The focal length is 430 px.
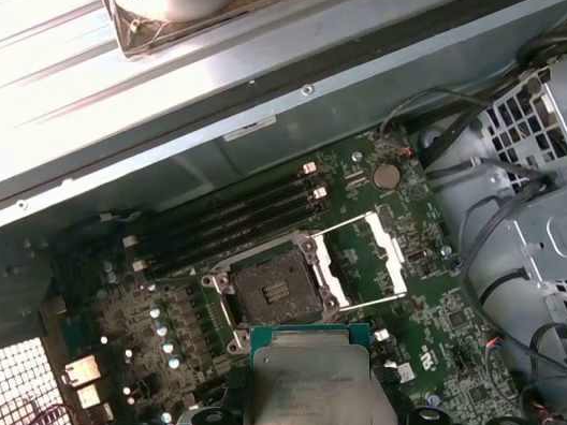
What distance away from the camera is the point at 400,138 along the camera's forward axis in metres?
0.339

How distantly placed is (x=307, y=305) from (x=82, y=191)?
190 millimetres

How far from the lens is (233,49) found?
370 mm

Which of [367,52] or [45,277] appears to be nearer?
[367,52]

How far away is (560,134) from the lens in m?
0.263

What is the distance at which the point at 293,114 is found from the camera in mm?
239

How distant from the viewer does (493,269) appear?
0.338 metres

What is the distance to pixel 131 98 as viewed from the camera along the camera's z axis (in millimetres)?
369

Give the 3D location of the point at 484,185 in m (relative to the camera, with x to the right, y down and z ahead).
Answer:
(0.165, -0.022, 0.348)

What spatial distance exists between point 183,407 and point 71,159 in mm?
220

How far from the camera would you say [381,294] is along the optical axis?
0.328m

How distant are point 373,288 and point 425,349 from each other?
6.1 centimetres

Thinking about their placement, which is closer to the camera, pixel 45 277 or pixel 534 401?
pixel 45 277

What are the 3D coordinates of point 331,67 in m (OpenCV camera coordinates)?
(0.021, -0.065, 0.191)

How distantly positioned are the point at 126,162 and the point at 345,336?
0.394 feet

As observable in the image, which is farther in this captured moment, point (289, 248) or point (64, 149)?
point (64, 149)

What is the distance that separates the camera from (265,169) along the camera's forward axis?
338mm
